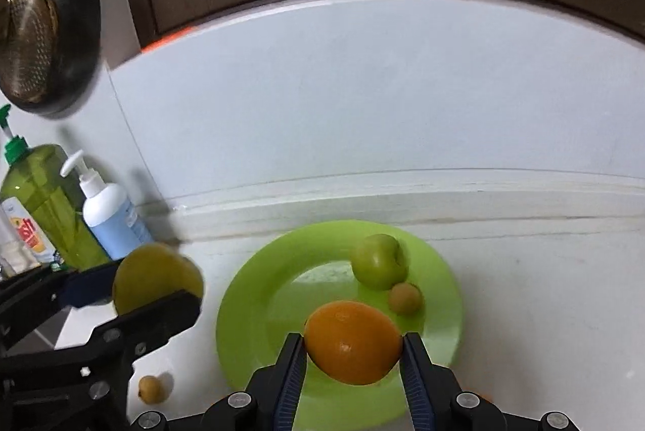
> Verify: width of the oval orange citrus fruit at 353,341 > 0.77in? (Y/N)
Y
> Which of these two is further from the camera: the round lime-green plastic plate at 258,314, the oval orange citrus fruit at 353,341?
the round lime-green plastic plate
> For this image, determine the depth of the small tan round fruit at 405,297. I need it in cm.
Estimated at 26.0cm.
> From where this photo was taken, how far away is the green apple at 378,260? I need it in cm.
Close to 26.8cm.
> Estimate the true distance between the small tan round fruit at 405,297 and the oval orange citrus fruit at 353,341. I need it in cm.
Just about 16.1cm.
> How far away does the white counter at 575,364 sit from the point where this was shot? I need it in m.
Approximately 0.218m.
